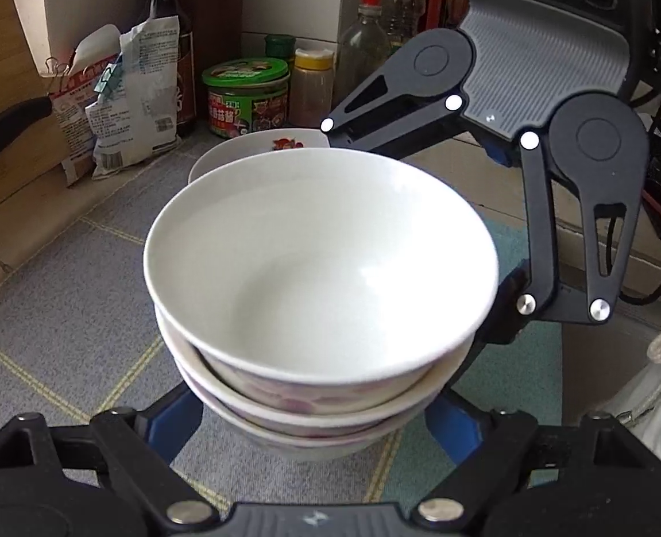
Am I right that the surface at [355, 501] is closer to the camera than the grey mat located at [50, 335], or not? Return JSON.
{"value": true}
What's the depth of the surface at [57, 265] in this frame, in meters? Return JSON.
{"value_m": 0.298}
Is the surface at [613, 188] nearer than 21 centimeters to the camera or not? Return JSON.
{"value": true}
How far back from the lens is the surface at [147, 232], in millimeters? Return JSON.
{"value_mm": 338}
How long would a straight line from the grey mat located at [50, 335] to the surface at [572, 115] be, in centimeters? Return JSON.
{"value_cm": 31.9}
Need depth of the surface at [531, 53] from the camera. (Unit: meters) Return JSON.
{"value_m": 0.144}
